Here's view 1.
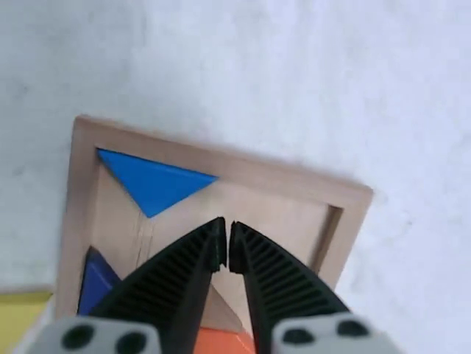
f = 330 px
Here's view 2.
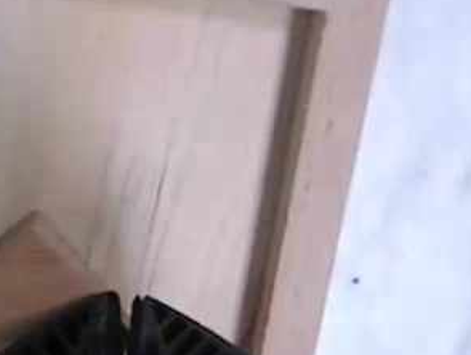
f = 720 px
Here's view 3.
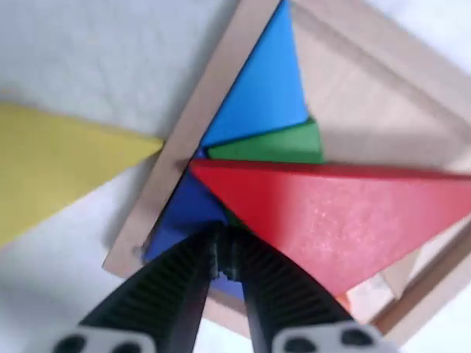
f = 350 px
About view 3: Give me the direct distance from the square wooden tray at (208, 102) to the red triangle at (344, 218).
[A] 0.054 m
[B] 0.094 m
A
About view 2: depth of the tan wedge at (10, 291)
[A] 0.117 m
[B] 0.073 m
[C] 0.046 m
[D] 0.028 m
A
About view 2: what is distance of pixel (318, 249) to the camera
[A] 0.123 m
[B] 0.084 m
A
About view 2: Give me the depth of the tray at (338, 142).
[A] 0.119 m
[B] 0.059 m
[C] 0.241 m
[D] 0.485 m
A
